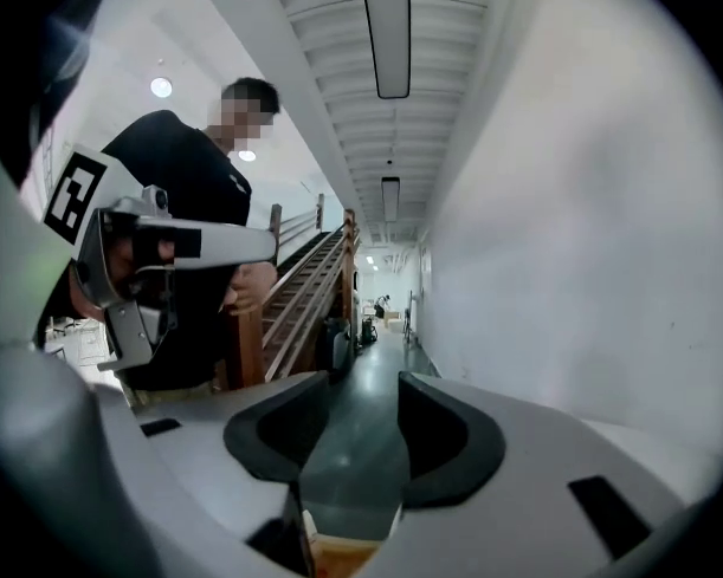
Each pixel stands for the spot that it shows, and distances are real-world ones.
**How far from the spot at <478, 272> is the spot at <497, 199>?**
0.52m

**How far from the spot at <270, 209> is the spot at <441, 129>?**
3.41m

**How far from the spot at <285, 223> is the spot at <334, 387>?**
3.52m

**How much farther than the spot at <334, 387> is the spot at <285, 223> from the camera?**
1.78m

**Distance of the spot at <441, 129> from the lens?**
1.32m

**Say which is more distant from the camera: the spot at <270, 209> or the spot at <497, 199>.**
the spot at <270, 209>

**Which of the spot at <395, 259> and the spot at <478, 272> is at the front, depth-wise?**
the spot at <478, 272>

